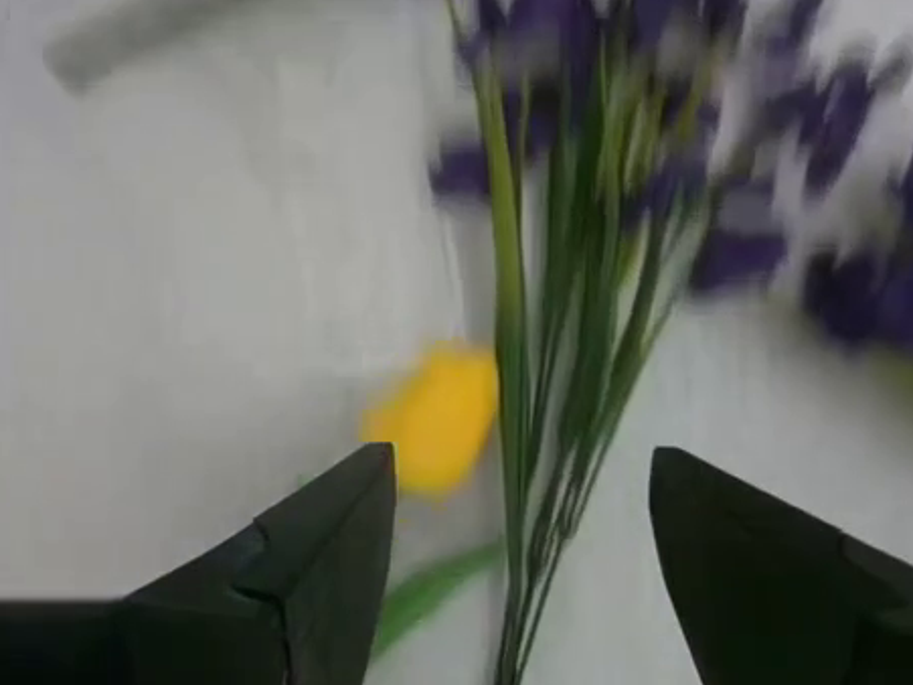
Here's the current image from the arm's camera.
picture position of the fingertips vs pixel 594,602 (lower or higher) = Higher.
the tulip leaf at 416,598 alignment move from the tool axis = 26mm left, 83mm down.
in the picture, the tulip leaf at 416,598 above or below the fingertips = Below.
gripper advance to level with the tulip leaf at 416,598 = 64mm.
